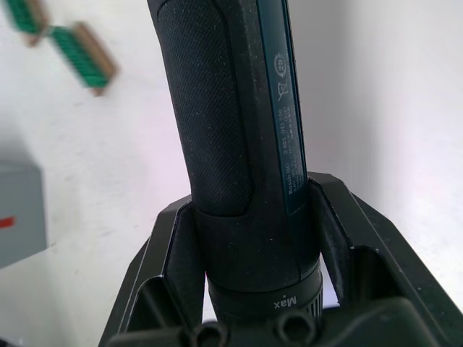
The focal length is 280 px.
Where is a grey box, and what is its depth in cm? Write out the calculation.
Position in the image: (18, 210)
Edge pixels: (23, 163), (23, 258)
Span in the image = 258 − 163 = 95 px
Real span ≈ 8.0 cm
Depth = focal length × real span / span in the image = 280 × 8.0 / 95 = 23.6 cm
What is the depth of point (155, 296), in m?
0.06
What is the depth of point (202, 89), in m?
0.07
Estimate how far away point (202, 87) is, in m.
0.07
